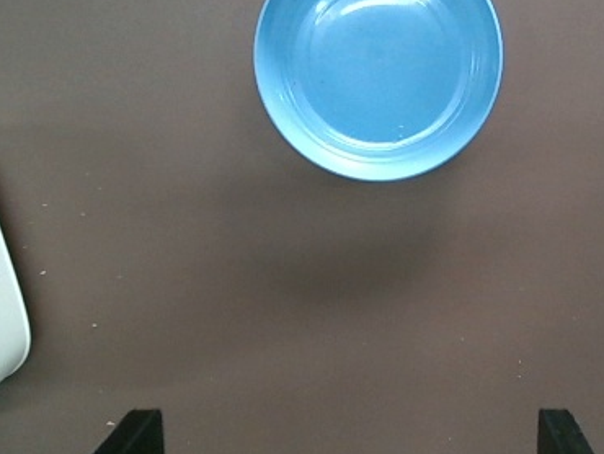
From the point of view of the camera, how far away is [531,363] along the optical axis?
58.8cm

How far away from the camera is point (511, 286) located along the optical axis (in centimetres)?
56.7

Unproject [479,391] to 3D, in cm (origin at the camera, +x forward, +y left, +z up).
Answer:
(60.1, -17.1, -15.8)

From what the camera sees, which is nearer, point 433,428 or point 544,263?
point 544,263

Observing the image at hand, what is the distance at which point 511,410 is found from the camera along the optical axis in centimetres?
60.5

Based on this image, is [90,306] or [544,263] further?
[90,306]

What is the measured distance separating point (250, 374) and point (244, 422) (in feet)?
0.167

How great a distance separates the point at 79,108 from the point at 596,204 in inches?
17.92

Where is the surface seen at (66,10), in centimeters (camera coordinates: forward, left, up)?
(53.0, 18.9, 17.6)

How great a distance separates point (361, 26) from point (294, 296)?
0.246 m

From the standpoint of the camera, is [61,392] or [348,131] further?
[61,392]

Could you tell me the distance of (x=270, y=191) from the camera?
560 mm

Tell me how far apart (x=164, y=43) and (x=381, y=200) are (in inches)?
8.80

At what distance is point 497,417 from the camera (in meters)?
0.608

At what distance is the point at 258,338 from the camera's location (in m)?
0.604

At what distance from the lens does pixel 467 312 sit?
0.578 meters

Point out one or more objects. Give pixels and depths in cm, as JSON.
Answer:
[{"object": "blue plate", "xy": [377, 54], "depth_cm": 51.2}]

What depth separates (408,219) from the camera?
0.557 m
